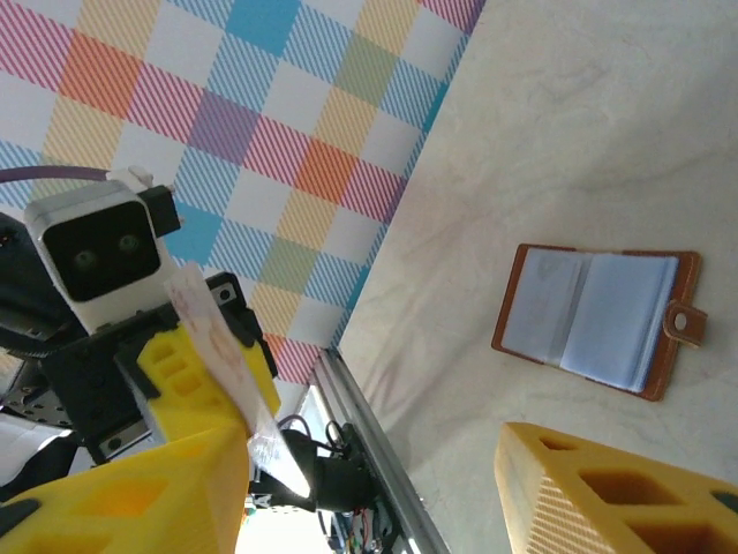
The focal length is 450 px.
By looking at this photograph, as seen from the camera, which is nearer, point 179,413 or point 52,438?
point 179,413

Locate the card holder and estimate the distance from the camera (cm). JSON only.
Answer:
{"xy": [601, 317], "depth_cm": 34.2}

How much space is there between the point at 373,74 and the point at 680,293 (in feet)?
1.964

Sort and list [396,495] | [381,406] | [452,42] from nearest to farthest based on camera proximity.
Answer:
[396,495] < [381,406] < [452,42]

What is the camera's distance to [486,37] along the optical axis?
65.6 centimetres

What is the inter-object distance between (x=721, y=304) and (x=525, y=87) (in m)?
0.352

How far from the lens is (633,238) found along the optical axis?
1.143 feet

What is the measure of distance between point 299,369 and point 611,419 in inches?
24.77

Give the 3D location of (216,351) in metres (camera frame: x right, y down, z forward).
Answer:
(-0.054, 0.027, 0.166)

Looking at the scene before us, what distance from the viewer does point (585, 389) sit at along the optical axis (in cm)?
34.7

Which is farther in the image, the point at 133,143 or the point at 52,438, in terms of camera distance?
the point at 133,143

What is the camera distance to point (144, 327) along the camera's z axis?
216 millimetres

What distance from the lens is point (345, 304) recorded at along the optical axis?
2.807ft

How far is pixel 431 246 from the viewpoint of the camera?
0.616 m

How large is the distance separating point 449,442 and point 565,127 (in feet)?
1.121

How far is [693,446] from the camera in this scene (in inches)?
10.68

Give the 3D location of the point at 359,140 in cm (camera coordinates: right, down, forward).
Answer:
(-0.8, -23.5, 77.0)

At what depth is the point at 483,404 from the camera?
0.439 m
